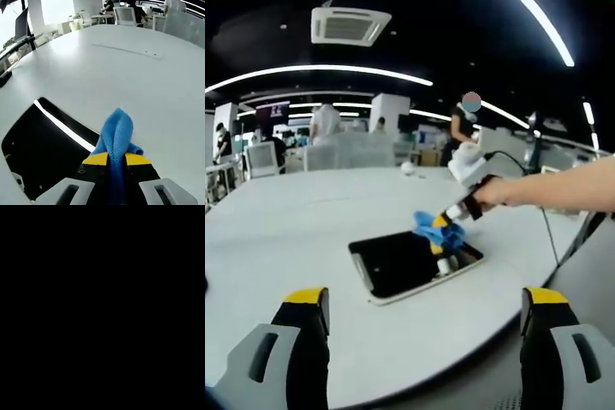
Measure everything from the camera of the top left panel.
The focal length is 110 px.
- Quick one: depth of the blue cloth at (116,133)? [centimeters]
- Approx. 11 centimeters
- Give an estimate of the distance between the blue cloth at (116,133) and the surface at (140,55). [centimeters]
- Approx. 30 centimeters
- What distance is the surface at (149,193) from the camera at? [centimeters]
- Approx. 4 centimeters
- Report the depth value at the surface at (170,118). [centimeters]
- Approx. 15 centimeters
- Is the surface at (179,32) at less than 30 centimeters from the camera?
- No
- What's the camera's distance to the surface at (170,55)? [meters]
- Approx. 0.32 meters
